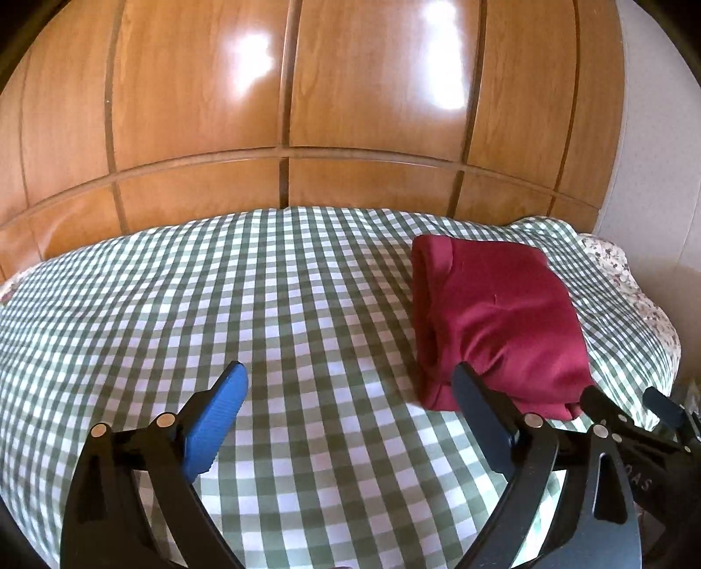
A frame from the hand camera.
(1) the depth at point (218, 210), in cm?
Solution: I'd say 50.5 centimetres.
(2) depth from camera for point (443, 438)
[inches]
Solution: It's 7.7 inches away.
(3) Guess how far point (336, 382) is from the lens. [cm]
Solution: Point (336, 382) sits about 23.6 centimetres away.
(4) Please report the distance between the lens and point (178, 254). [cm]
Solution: 38.4 centimetres from the camera.
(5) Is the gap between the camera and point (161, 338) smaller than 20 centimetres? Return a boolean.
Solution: False
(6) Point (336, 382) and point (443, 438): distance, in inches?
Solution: Somewhere around 4.2 inches.
